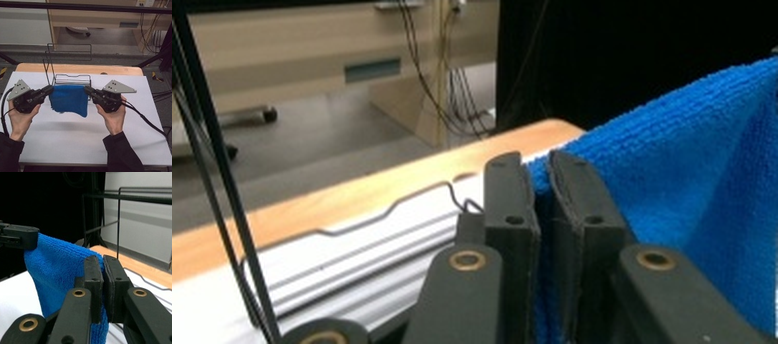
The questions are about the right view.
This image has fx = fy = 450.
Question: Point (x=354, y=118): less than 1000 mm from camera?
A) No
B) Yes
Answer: A) No

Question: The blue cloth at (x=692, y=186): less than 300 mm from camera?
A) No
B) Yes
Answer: B) Yes

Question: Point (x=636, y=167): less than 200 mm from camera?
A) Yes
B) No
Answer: A) Yes

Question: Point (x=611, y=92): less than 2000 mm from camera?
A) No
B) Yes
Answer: B) Yes

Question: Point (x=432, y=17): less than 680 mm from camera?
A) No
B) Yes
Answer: A) No

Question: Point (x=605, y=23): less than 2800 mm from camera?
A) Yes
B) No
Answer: A) Yes

